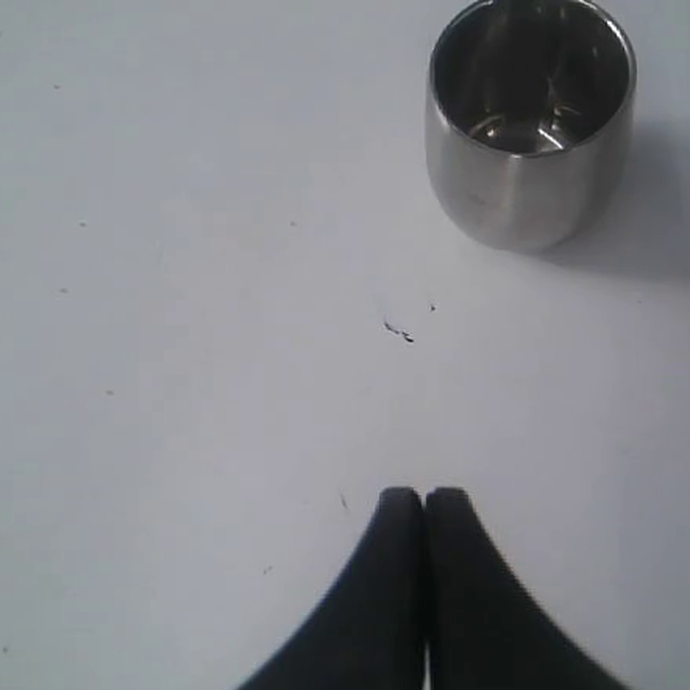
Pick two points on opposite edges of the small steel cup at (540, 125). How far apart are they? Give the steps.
Real span ≈ 6.8 cm
Endpoints: (426, 125), (631, 125)
Span in the image = 631 − 426 = 205 px
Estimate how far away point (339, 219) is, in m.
0.333
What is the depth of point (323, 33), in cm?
37.5
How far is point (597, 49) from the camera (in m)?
0.269
